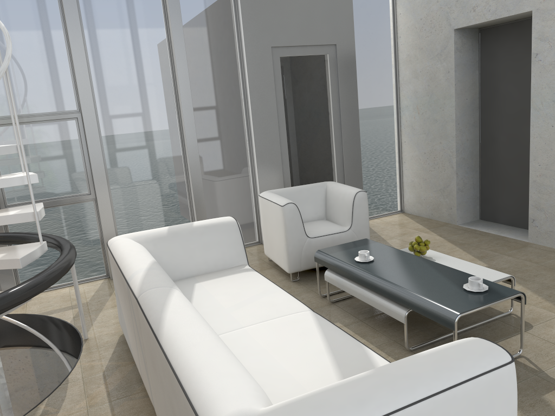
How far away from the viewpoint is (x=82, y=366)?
3.05 m

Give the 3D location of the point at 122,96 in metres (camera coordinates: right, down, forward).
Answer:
(-1.47, -1.06, 4.56)

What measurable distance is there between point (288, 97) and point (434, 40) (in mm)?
1712

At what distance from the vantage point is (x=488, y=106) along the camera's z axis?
518 centimetres

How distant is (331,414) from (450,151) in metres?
4.58

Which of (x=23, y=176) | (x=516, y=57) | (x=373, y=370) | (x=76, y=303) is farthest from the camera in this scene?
(x=516, y=57)

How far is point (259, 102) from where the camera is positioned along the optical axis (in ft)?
16.6

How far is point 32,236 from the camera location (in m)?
3.74

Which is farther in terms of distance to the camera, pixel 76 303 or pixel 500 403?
pixel 76 303

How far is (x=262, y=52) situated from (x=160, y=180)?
168 cm

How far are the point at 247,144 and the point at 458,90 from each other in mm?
2319

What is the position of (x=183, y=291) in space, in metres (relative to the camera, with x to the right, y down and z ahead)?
(-0.61, 0.54, 3.11)

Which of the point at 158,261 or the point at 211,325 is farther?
the point at 158,261

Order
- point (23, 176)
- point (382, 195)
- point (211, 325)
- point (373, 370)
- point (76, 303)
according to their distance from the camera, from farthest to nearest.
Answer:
point (382, 195), point (76, 303), point (23, 176), point (211, 325), point (373, 370)

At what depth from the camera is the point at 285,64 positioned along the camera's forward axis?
5141mm

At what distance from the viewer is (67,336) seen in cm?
381

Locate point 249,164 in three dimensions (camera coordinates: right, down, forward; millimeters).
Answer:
(-304, -475, 5228)

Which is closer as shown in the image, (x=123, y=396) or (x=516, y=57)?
(x=123, y=396)

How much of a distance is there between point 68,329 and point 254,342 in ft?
6.95

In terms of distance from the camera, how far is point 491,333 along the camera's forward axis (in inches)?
117

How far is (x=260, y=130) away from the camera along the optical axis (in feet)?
16.7

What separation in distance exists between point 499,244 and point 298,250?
6.66 ft

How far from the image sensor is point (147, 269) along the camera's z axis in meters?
2.56
